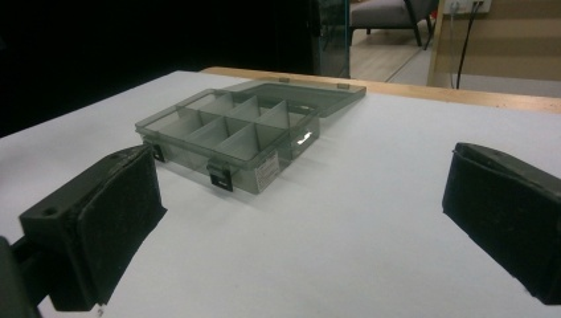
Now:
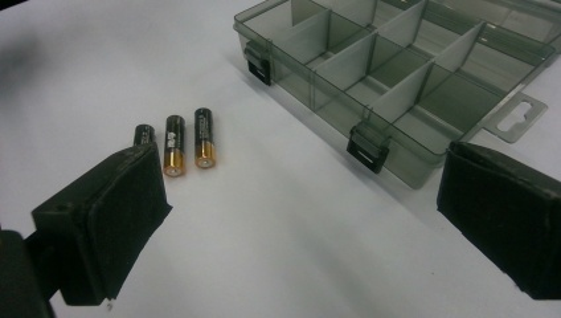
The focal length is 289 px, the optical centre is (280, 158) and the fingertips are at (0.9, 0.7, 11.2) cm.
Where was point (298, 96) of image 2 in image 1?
[184, 163]
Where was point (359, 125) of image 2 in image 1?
[209, 161]
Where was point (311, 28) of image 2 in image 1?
[188, 122]
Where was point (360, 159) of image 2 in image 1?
[220, 186]
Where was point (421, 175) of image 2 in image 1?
[255, 184]
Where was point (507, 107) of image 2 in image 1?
[292, 135]
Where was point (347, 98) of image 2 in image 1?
[199, 148]
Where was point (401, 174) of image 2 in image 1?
[246, 188]
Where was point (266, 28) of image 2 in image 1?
[159, 127]
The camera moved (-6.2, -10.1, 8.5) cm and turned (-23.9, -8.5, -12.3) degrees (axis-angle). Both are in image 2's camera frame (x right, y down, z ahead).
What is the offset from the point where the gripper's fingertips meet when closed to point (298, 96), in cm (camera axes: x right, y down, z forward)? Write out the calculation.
In image 1: (184, 163)
Lens distortion: small
Corrected for the turn = (184, 163) rotated by (23.9, 8.5, 12.3) degrees = (238, 21)
Disparity in y = 21 - 96 = -75 px
Pixels from centre = 21 - 158 = -137 px
Depth = (focal length * move down - pixels from centre * move ahead) / disparity = (289 * (-10.1) - (-137) * 8.5) / (-75) = (-2918.9 - (-1164.5)) / (-75) = -1754.4 / (-75) = 23.4 cm
Right of the camera = (x - centre x) * depth / focal length = (298 - 280) * 23.4 / 289 = 1.5 cm
Down from the camera = (y - centre y) * depth / focal length = (96 - 158) * 23.4 / 289 = -5.0 cm
Offset = (right, down, depth) - fingertips = (1.5, -5.0, 23.4) - (0.9, 0.7, 11.2) = (0.6, -5.7, 12.2) cm
Between the fingers? no
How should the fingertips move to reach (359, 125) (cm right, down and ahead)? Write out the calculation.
In image 1: (209, 161)
Lens distortion: small
Corrected for the turn = (209, 161) rotated by (23.9, 8.5, 12.3) degrees = (264, 24)
Disparity in y = 24 - 125 = -101 px
Pixels from centre = 24 - 158 = -134 px
Depth = (focal length * move down - pixels from centre * move ahead) / disparity = (289 * (-10.1) - (-134) * 8.5) / (-101) = (-2918.9 - (-1139)) / (-101) = -1779.9 / (-101) = 17.6 cm
Right of the camera = (x - centre x) * depth / focal length = (359 - 280) * 17.6 / 289 = 4.8 cm
Down from the camera = (y - centre y) * depth / focal length = (125 - 158) * 17.6 / 289 = -2.0 cm
Offset = (right, down, depth) - fingertips = (4.8, -2.0, 17.6) - (0.9, 0.7, 11.2) = (3.9, -2.7, 6.4) cm
Between the fingers? no
